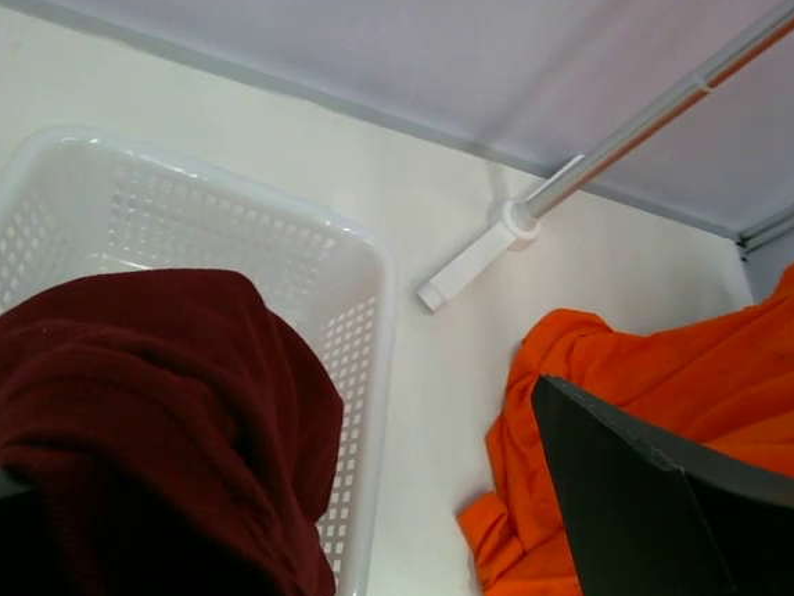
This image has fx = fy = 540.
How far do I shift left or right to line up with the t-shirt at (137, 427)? 0.046 meters to the left, approximately.
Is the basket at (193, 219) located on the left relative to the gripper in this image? Yes
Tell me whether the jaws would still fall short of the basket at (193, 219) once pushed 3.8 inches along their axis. Yes
